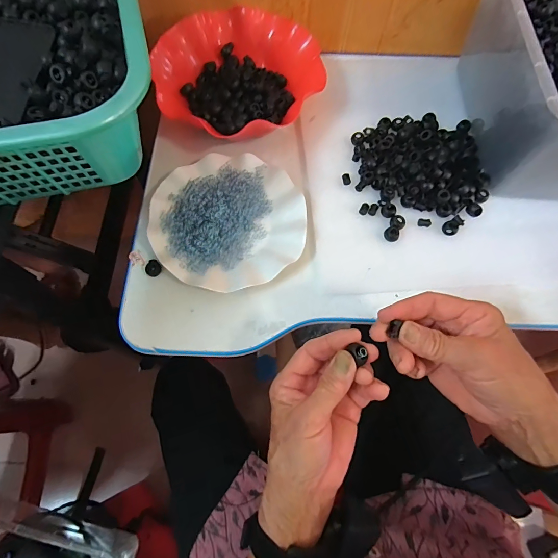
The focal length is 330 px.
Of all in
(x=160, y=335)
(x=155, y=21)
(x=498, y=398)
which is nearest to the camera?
(x=498, y=398)

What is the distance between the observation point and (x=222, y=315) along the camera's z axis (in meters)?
0.372

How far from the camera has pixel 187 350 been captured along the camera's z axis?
35.8 cm

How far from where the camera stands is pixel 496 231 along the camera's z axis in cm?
41.8

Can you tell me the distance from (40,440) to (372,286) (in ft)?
3.031

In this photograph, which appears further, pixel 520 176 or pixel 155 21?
pixel 155 21

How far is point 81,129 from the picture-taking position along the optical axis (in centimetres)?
22.5

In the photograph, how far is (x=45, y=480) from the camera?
80.9 cm

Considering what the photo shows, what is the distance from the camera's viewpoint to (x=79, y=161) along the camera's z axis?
267 millimetres

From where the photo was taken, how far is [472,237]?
414 mm

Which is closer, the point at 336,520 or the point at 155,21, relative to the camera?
the point at 336,520

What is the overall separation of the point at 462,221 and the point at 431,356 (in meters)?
0.231

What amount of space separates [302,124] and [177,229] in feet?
0.781

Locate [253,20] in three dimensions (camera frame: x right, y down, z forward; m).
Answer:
(-0.038, -0.375, 0.483)

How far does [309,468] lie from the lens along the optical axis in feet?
0.814

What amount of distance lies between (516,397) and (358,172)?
0.303 metres

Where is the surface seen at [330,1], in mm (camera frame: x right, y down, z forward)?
(73, -397, 481)

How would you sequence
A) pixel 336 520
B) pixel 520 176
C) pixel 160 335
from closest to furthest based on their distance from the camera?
pixel 336 520 < pixel 160 335 < pixel 520 176

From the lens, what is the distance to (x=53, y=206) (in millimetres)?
472

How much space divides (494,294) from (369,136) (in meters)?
0.255

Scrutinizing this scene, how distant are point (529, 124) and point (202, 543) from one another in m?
0.588

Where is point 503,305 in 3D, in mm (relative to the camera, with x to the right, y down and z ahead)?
(262, 31, 401)

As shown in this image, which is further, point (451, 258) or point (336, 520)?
point (451, 258)
